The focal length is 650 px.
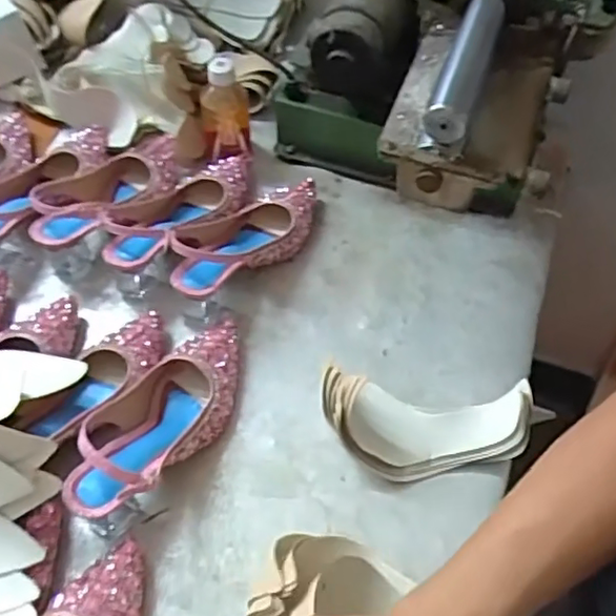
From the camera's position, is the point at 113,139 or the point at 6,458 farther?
the point at 113,139

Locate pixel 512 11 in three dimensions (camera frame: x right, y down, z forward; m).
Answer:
(0.188, -0.273, 0.599)

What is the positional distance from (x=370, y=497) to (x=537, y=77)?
41.8 cm

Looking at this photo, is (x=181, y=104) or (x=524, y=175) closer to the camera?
(x=524, y=175)

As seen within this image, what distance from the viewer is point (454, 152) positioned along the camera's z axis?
21.39 inches

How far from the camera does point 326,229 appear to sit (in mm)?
767

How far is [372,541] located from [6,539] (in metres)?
0.30

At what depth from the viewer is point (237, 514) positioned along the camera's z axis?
0.58m

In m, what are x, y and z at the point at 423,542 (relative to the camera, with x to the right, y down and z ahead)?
(0.104, 0.211, 0.587)

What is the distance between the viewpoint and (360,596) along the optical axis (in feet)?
1.68

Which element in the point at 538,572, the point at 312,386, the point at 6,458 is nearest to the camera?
the point at 538,572

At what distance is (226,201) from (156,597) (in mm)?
409

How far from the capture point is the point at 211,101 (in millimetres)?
753

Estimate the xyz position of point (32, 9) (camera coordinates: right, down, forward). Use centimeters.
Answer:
(-37.1, -40.0, 87.7)

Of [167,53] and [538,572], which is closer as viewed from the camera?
[538,572]

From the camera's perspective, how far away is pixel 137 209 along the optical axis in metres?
0.73

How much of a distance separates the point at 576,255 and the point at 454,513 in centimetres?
66.3

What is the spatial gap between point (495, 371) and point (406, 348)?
0.09m

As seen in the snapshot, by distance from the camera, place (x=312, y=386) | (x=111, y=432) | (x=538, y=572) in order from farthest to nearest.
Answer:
1. (x=312, y=386)
2. (x=111, y=432)
3. (x=538, y=572)

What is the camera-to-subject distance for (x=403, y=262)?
2.461ft

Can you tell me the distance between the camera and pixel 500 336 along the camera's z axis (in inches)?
27.11

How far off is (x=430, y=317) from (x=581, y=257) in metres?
0.53

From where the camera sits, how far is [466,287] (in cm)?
73.1
